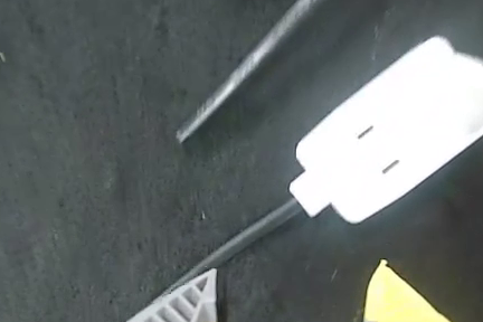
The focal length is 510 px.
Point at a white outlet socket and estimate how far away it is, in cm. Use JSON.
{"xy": [395, 145], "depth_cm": 13.7}
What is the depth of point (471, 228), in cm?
16.3
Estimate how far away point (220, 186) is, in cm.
15.8
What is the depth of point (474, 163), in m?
0.160
